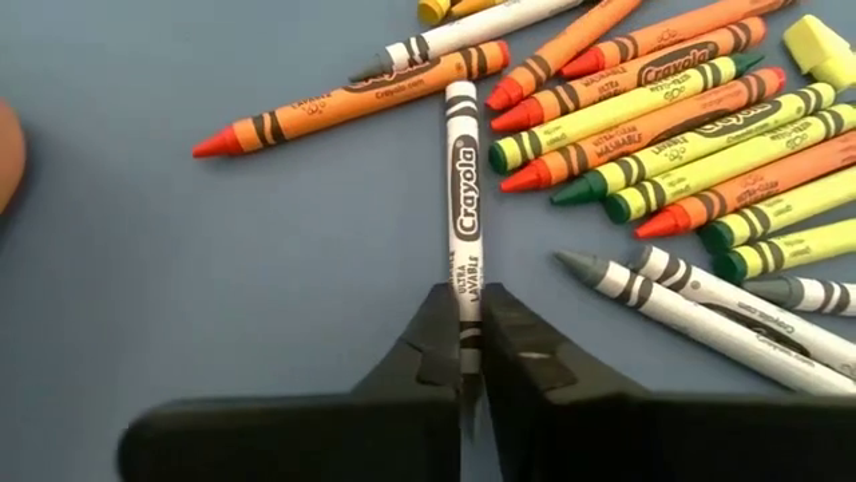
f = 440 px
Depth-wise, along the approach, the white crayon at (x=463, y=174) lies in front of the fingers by 2 centimetres.
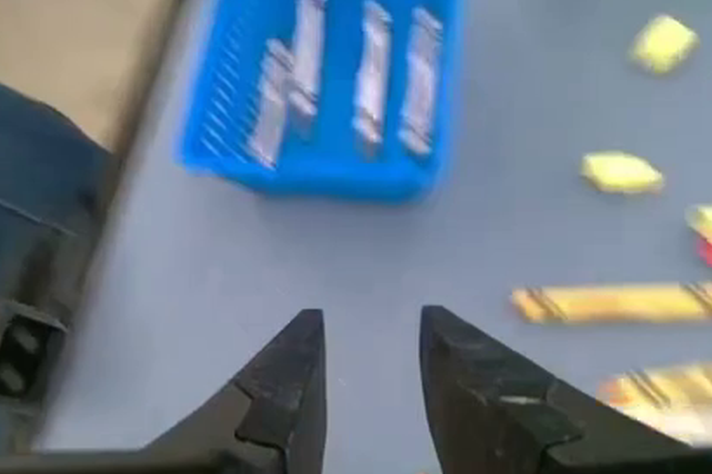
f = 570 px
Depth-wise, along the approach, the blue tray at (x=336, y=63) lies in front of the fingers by 22 centimetres.
